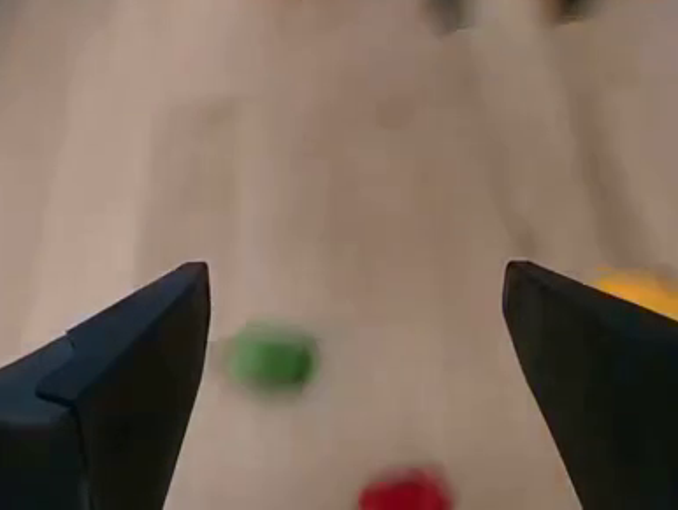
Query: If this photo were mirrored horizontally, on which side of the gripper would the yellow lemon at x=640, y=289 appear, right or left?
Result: left
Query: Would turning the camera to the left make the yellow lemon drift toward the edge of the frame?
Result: yes
